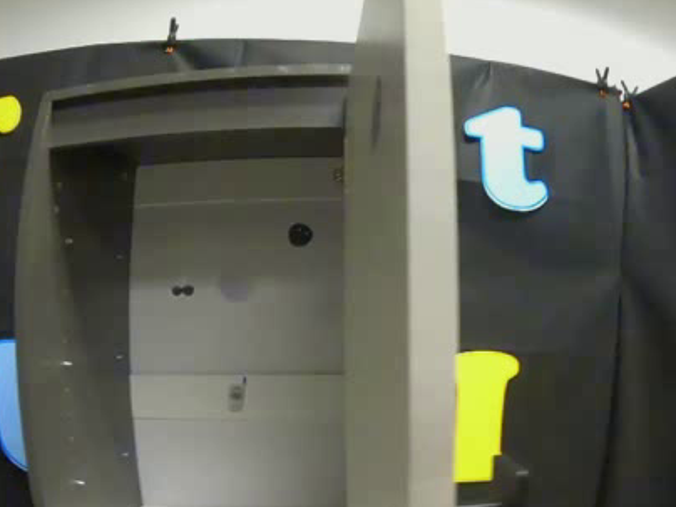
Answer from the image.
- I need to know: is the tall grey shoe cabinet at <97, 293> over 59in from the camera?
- No
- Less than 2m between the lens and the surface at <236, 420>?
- Yes
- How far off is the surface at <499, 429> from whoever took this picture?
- Maybe 992mm.
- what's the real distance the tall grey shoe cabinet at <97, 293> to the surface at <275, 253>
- roughly 270mm
